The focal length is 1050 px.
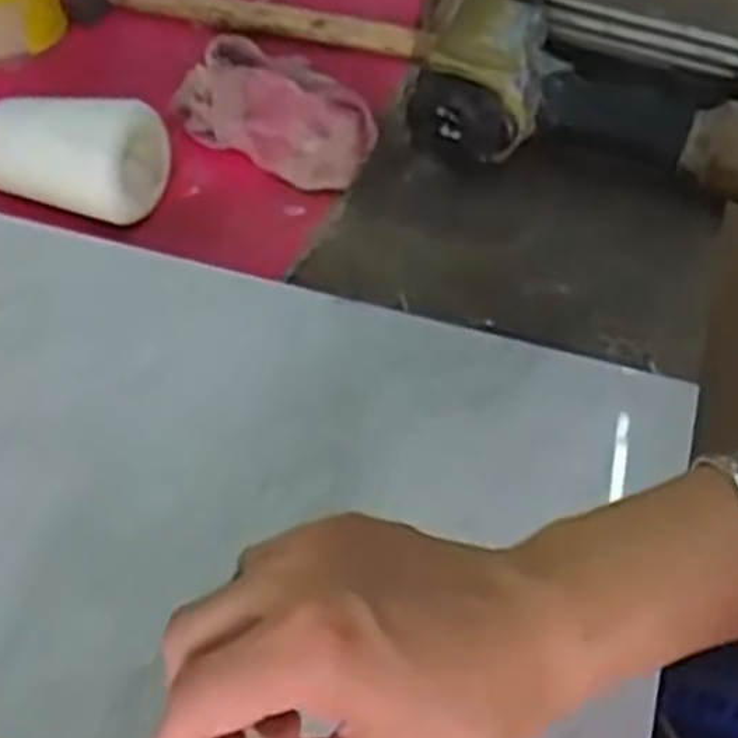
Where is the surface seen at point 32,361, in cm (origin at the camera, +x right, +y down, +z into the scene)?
(-15.5, -0.4, 49.2)

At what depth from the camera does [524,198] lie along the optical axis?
1.884 feet

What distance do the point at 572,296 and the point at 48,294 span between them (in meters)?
0.262

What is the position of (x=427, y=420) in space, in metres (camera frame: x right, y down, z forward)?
(0.027, 0.023, 0.480)

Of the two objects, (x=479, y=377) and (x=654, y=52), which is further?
(x=654, y=52)

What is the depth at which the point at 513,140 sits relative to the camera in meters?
0.570

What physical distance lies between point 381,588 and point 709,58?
440 millimetres

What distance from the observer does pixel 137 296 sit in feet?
1.691

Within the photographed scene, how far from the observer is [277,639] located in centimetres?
29.1

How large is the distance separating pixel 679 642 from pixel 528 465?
0.161 metres

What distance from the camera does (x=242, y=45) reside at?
0.616 metres

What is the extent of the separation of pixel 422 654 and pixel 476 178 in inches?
13.57

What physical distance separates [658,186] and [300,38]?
25.6 centimetres

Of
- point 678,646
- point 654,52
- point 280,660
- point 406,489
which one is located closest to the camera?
point 280,660

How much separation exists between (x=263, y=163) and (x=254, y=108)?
0.031 metres

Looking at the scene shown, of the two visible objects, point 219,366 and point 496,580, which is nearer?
point 496,580

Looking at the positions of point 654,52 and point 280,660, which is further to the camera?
point 654,52

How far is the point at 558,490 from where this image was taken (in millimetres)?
471

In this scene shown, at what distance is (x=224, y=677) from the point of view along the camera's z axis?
0.301m

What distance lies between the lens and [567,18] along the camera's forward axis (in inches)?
24.67

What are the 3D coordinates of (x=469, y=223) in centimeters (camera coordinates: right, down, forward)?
(5.6, -8.0, 57.5)

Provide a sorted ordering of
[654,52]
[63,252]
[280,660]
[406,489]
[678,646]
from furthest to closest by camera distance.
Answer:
[654,52] > [63,252] > [406,489] > [678,646] > [280,660]

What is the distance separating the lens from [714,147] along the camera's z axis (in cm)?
54.3
